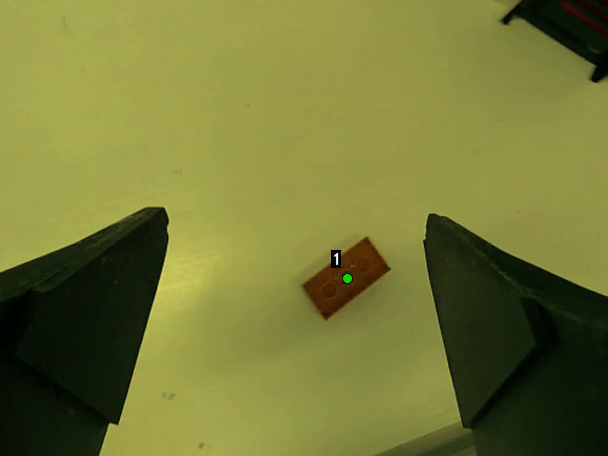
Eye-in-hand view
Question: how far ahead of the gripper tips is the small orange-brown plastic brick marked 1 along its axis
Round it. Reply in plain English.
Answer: 3 in.

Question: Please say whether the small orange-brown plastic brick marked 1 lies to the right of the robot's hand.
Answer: yes

